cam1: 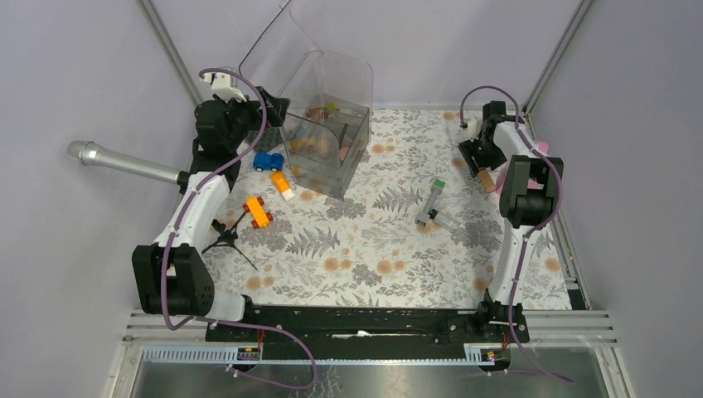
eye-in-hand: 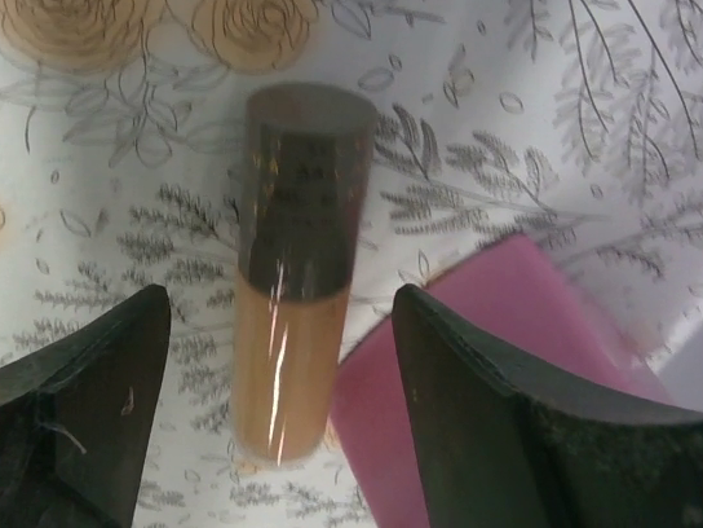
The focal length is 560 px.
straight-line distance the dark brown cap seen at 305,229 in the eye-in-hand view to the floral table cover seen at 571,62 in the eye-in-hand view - 0.085 m.
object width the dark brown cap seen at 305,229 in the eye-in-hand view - 0.028 m.
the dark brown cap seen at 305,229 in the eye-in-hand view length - 0.052 m.
